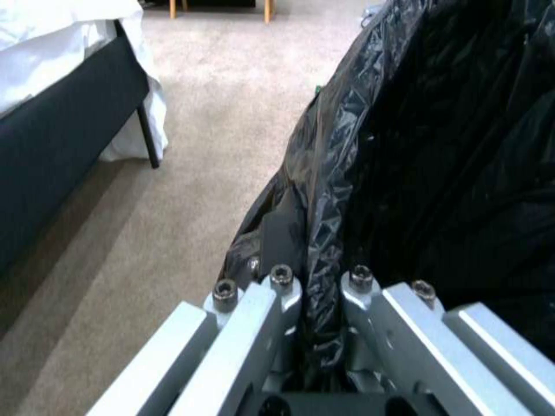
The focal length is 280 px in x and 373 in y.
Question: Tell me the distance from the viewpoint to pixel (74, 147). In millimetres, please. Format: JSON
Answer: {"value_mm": 616}

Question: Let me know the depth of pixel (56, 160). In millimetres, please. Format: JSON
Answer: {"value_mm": 576}

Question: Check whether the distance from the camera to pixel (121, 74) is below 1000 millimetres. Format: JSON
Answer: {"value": true}

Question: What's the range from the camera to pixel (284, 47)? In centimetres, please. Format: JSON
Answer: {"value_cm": 165.2}

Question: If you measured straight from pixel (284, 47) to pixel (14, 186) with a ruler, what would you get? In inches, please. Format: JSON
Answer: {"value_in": 56.3}

